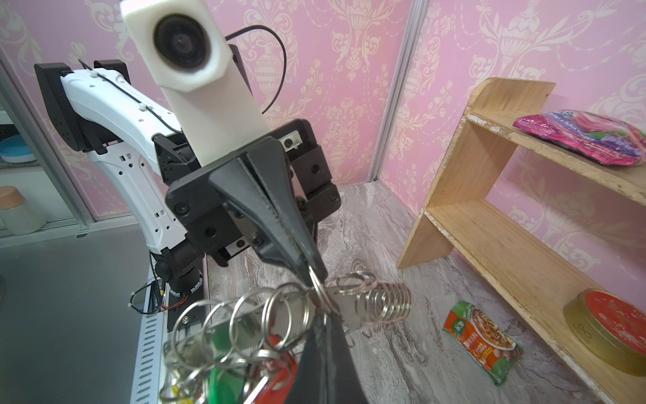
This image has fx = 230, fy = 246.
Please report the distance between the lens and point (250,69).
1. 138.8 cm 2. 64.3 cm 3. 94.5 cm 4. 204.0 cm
2.

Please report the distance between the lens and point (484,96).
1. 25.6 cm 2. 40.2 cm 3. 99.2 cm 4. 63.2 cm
2.

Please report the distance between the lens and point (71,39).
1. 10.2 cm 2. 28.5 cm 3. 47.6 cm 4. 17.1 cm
3.

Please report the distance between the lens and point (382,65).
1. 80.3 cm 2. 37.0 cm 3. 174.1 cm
1.

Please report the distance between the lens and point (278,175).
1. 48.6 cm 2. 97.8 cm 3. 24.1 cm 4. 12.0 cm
4.

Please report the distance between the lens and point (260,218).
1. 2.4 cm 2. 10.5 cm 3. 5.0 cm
2.

